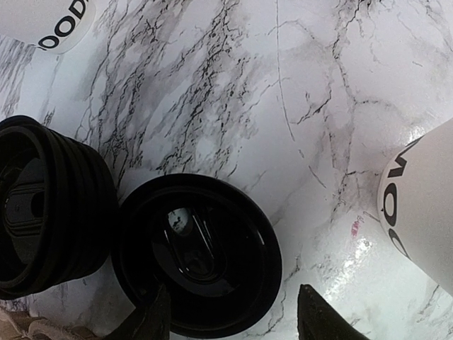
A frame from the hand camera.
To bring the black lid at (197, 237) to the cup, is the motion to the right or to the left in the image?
left
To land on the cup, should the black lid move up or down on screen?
up
